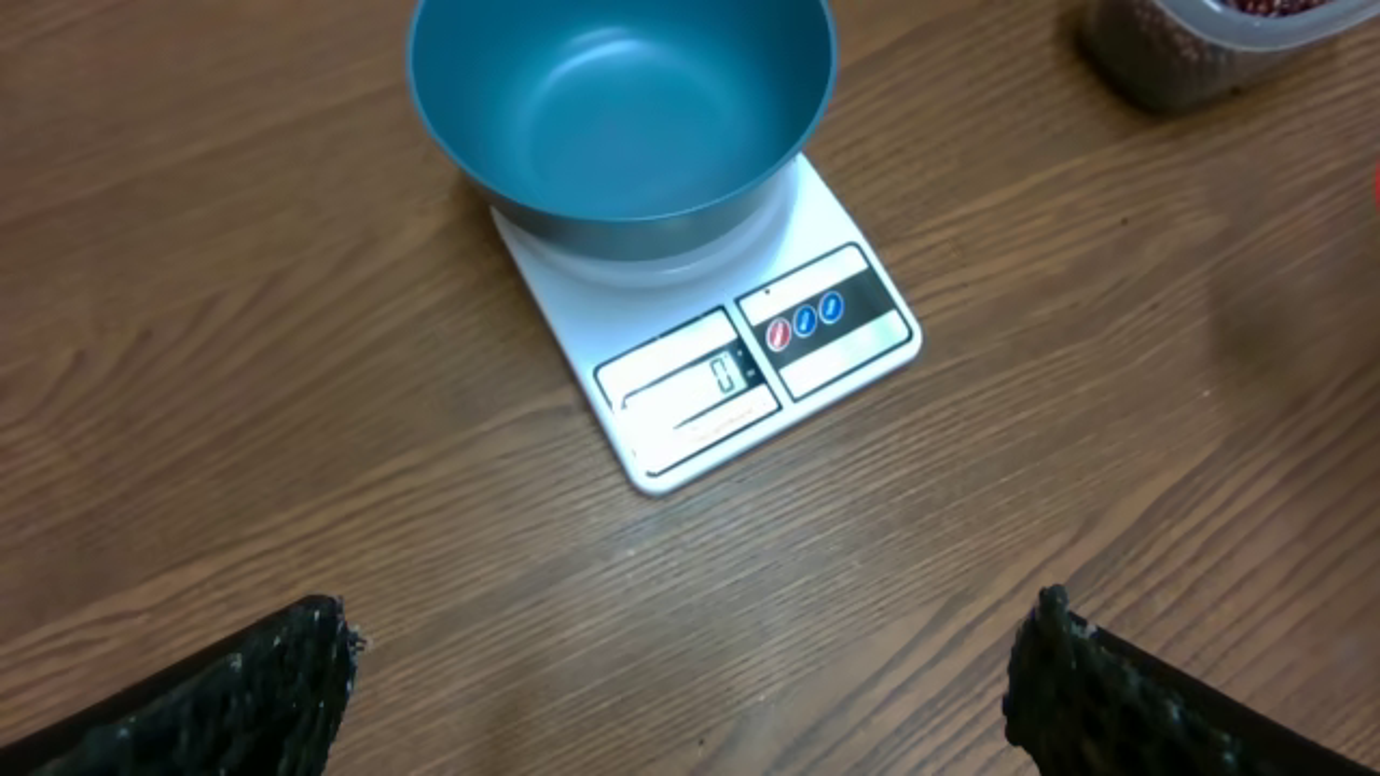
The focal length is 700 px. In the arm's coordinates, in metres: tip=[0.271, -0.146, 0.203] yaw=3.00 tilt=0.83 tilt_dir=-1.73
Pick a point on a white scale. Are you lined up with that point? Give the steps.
White scale: at (721, 337)
Going straight down, the gripper lands at: (673, 656)
Gap right in the picture: about 0.018 m
Gap up in the picture: about 0.137 m
Picture right, in the arm's axes = (cos(yaw), sin(yaw)) = (cos(3.00), sin(3.00)) = (-0.990, 0.141)
Picture up, in the arm's axes = (-sin(yaw), cos(yaw)) = (-0.141, -0.990)
Move = gap right * picture right + gap up * picture up = 0.018 * (-0.990, 0.141) + 0.137 * (-0.141, -0.990) = (-0.037, -0.133) m
Target = tip + move = (0.271, -0.146) + (-0.037, -0.133) = (0.234, -0.279) m
Length of the move = sqrt((-0.037)^2 + (-0.133)^2) = 0.138 m
Lined up (within 0.02 m)? 0.138 >= 0.02, so no
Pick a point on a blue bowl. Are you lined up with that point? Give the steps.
Blue bowl: at (619, 111)
Going straight down, the gripper lands at: (673, 656)
Gap right in the picture: about -0.032 m
Gap up in the picture: about 0.246 m
Picture right, in the arm's axes = (cos(yaw), sin(yaw)) = (cos(3.00), sin(3.00)) = (-0.990, 0.141)
Picture up, in the arm's axes = (-sin(yaw), cos(yaw)) = (-0.141, -0.990)
Move = gap right * picture right + gap up * picture up = -0.032 * (-0.990, 0.141) + 0.246 * (-0.141, -0.990) = (-0.003, -0.248) m
Target = tip + move = (0.271, -0.146) + (-0.003, -0.248) = (0.268, -0.394) m
Length of the move = sqrt((-0.003)^2 + (-0.248)^2) = 0.248 m
Lined up (within 0.02 m)? 0.248 >= 0.02, so no
